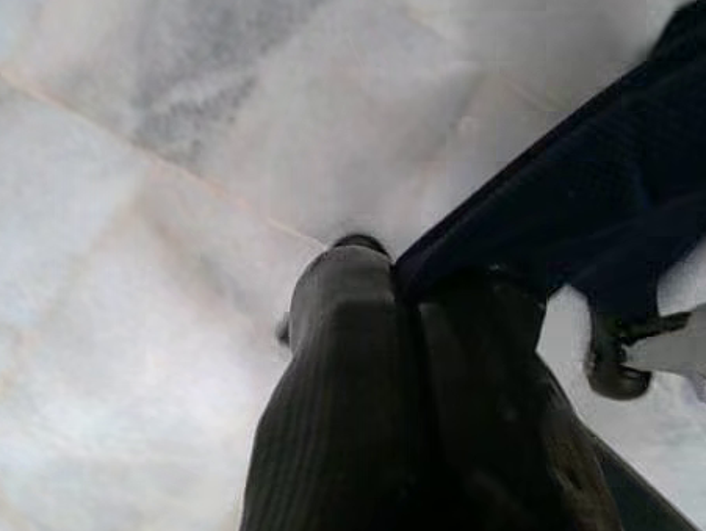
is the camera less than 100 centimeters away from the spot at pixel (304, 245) Yes.
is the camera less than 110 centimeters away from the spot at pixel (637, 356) Yes.
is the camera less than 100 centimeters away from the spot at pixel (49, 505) Yes.
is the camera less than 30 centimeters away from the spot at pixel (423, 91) No.
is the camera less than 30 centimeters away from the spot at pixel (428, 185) No.
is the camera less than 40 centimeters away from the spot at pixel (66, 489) No.
